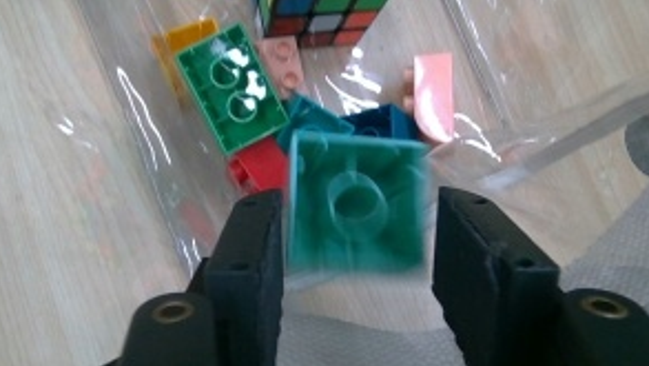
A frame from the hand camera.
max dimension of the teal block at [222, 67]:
4.7 centimetres.
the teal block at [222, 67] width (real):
3.1 centimetres.
